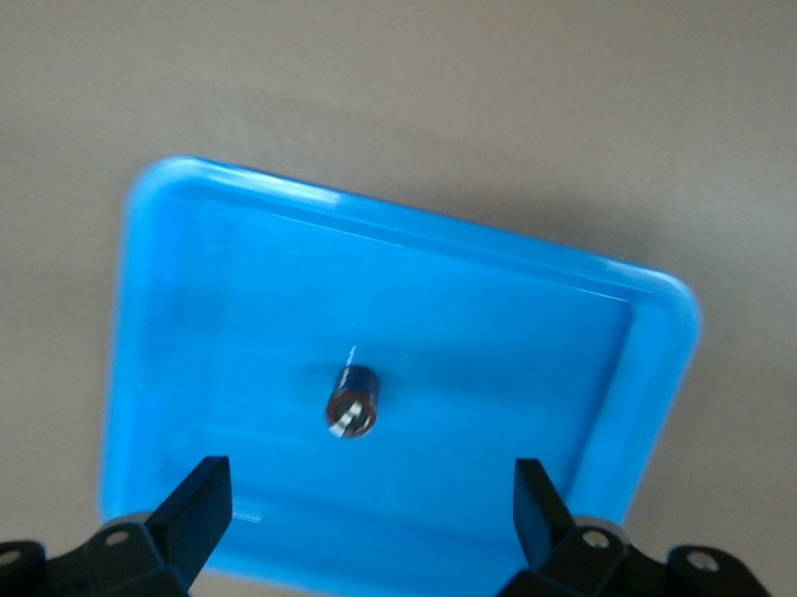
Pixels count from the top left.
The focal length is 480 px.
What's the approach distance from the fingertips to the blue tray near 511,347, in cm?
about 15.1 cm
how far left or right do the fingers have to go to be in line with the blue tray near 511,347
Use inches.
right: 3.2 in
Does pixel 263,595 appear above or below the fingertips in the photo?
below
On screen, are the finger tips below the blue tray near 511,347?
yes
